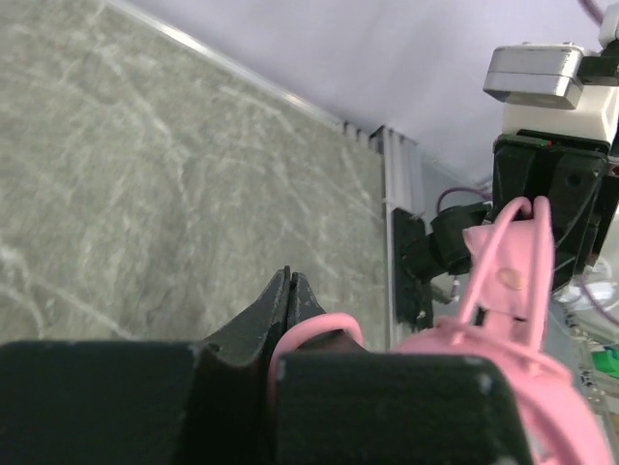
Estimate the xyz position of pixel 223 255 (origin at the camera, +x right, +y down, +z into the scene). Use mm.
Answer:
(-98, 24, 442)

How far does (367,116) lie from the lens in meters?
0.727

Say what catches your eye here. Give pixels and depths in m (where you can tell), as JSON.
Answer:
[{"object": "headset", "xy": [503, 291], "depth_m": 0.176}, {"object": "pink cable", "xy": [319, 327]}]

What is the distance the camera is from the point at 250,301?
436 millimetres

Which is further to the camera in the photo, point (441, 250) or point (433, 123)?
point (433, 123)

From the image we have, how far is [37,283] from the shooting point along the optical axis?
1.090ft

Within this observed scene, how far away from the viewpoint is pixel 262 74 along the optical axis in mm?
653

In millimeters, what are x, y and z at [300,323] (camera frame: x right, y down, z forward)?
(-2, 21, 90)

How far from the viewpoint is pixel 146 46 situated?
51.1 centimetres

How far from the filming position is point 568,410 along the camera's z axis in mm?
144

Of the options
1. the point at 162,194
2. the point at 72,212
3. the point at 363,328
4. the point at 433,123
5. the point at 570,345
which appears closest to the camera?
the point at 72,212

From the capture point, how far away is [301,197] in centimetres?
54.7

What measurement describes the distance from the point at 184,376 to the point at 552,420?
0.514ft

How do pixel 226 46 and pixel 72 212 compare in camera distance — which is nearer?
pixel 72 212

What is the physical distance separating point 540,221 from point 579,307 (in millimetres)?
766

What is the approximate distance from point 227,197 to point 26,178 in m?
0.207

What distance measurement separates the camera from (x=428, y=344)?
171 mm

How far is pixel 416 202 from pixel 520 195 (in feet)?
1.542
